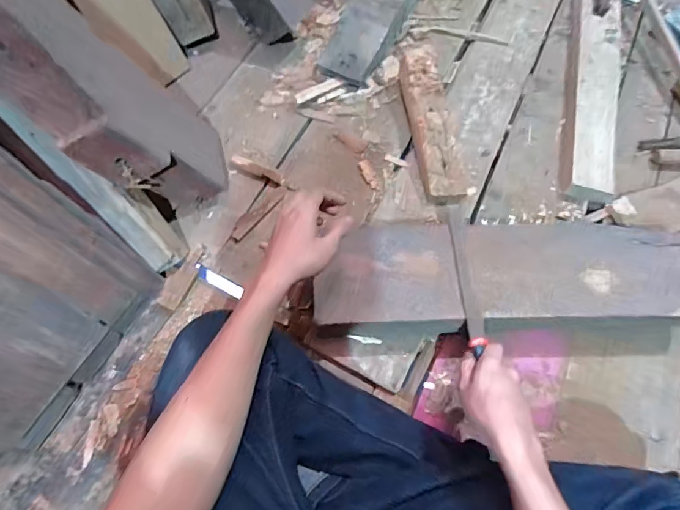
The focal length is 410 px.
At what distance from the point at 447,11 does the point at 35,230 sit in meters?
0.905

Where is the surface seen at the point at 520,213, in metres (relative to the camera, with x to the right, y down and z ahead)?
(0.320, -0.073, 0.723)

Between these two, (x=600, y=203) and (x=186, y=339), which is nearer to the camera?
(x=186, y=339)

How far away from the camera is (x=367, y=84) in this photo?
0.815 meters

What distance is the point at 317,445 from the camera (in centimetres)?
45.7

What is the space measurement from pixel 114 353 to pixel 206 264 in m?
0.182

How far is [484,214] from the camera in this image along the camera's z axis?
71.8 centimetres

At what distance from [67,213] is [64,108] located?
138 millimetres

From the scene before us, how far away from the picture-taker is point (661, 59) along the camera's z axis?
887mm

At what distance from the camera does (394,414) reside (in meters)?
0.521

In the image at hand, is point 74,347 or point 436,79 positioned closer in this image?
point 74,347

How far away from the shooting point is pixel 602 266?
590mm

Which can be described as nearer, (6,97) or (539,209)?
(6,97)

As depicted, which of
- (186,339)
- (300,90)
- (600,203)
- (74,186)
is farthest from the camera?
(300,90)

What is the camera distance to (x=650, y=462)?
569 millimetres

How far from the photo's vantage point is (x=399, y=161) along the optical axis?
76.6 centimetres

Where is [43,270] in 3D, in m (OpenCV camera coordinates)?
(-0.369, 0.020, 0.528)

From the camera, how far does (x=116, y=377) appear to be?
0.602 meters

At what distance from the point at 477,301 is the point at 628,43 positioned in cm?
78.2

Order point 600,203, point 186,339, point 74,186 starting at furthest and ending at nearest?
point 600,203 → point 74,186 → point 186,339

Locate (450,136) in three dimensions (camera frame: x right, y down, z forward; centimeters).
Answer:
(19.5, -20.8, 72.0)

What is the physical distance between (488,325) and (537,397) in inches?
5.01

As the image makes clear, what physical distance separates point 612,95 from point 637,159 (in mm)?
140
